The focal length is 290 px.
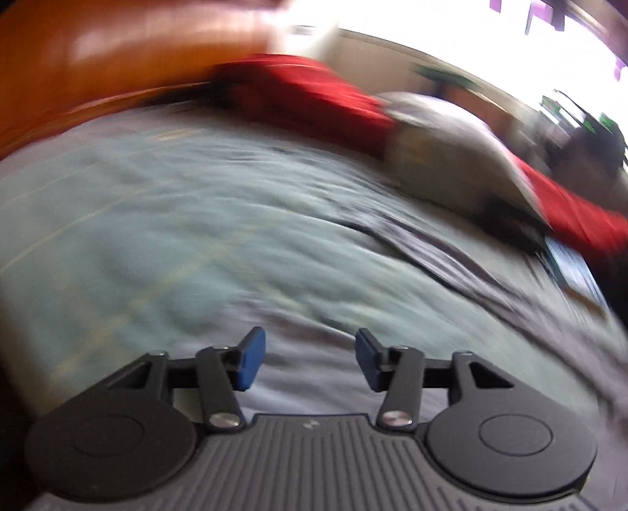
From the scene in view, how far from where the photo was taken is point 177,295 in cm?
23.4

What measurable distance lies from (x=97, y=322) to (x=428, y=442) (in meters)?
0.24

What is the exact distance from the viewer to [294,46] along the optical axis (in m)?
1.55

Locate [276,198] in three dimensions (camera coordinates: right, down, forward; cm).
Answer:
(-4.9, -9.6, 41.1)

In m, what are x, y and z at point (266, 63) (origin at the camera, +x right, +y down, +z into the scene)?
(-0.133, -0.614, 0.731)

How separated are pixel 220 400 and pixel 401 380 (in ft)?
0.17

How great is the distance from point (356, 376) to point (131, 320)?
18.6cm

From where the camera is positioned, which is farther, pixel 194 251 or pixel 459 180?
pixel 459 180

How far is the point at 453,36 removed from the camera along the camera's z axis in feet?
5.27

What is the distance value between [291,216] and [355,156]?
41.6 cm

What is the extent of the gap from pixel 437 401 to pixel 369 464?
0.20 meters

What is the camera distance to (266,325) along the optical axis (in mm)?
238

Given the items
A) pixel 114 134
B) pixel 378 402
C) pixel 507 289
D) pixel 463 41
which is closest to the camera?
pixel 378 402

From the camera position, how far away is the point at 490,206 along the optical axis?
551mm

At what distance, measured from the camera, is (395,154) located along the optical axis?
0.65 meters

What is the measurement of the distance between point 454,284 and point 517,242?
0.35 meters

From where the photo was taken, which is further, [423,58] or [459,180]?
[423,58]

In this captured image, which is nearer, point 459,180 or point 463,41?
point 459,180

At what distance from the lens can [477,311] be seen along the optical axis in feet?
1.08

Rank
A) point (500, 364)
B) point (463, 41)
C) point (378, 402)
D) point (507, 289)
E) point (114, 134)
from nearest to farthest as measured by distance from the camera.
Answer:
point (378, 402) < point (500, 364) < point (507, 289) < point (114, 134) < point (463, 41)

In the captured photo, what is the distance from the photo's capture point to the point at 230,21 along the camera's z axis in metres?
0.84

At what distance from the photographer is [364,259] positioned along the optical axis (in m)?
0.35

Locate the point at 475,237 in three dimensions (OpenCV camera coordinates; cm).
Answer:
(33.7, -5.6, 52.8)
